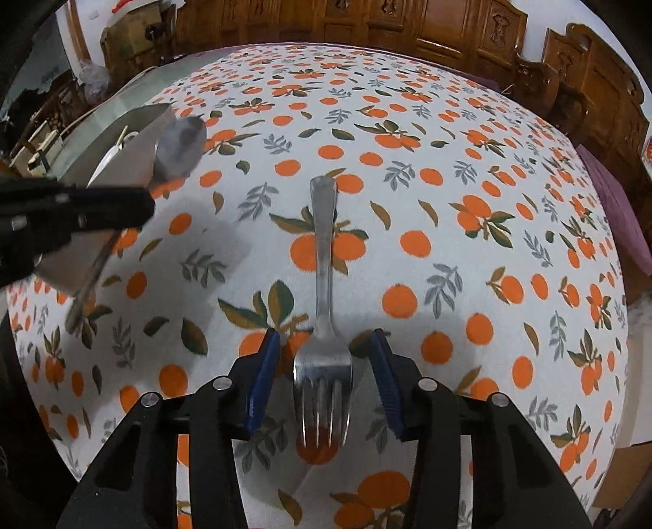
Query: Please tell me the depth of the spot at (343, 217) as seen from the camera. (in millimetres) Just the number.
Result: 164
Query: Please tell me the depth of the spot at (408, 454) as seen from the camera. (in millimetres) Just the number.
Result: 99
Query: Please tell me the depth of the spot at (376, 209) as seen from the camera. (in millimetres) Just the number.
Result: 167
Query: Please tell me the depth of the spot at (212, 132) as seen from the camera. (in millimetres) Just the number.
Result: 225
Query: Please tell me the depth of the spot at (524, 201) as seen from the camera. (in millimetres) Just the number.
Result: 177
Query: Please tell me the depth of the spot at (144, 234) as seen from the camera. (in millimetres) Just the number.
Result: 164
